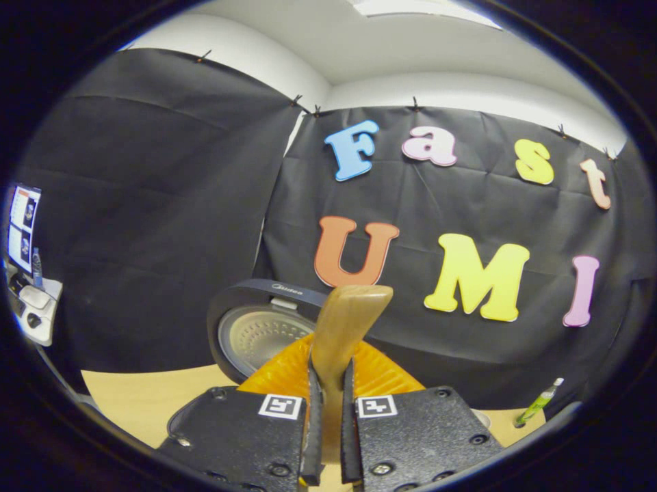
> Which is nearest the camera out of point 404,130 and point 333,391?
point 333,391
> Can you tell if the wooden spoon near 343,328 is more than 8 in away from the camera?
no
> Camera distance of point 491,279 in inches? Just the number.
23.8
> I'm wondering how far point 404,130 is from the wooden spoon near 343,328. I need it in inches. Just the number.
42.7
> Does point 311,247 sit beyond the 70 in mark from the camera?
no
> Compute the depth of point 178,225 in camera coordinates. I need it in inches. Just the number.
29.6
